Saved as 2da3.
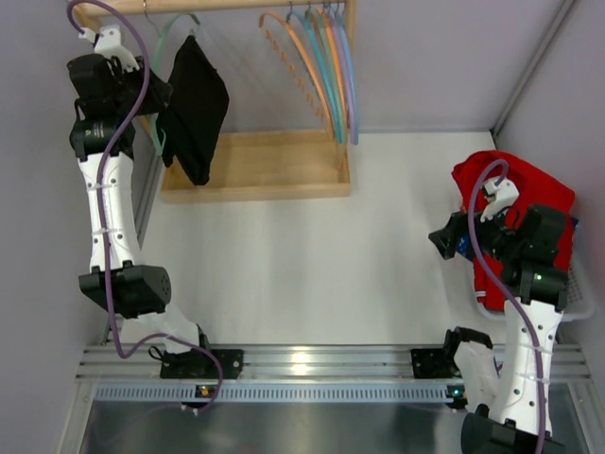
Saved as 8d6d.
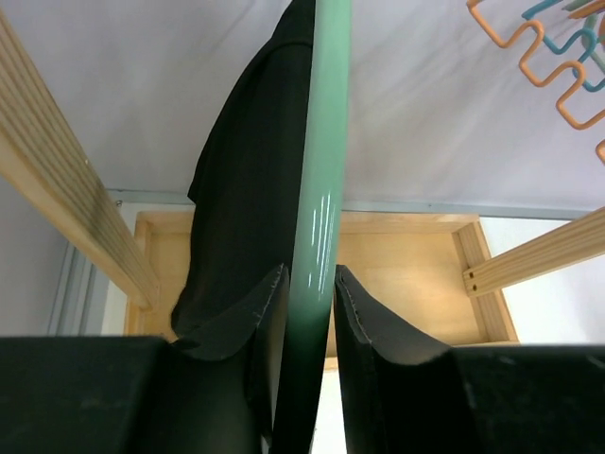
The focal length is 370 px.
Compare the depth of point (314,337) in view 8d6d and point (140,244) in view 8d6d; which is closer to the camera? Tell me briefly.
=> Point (314,337) in view 8d6d sits closer.
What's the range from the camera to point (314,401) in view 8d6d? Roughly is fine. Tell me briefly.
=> Looks like 11 centimeters.
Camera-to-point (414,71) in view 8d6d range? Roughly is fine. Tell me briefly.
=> About 43 centimeters.
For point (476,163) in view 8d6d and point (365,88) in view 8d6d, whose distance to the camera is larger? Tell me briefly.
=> Point (476,163) in view 8d6d, I'd say.
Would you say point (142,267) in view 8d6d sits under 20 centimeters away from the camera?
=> No
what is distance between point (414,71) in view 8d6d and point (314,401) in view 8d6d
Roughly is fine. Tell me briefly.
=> The distance is about 42 centimeters.
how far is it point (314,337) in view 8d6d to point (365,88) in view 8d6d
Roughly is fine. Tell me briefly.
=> Roughly 40 centimeters.
